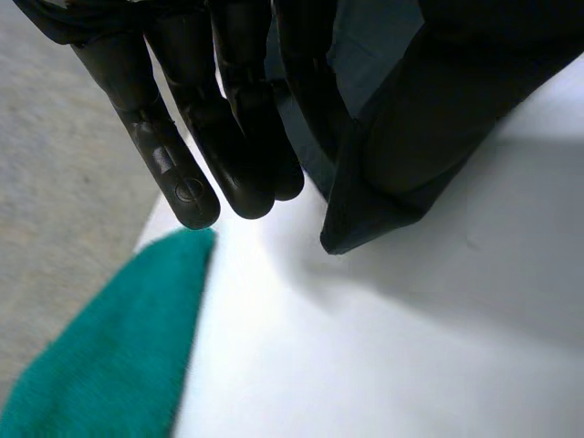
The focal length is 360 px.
1. For this image, determine the depth of the spot at 154,424.
8in
2. What distance is the spot at 196,360 from the camera at?
9in
3. Please report the distance between the lens and the spot at 44,286.
20in
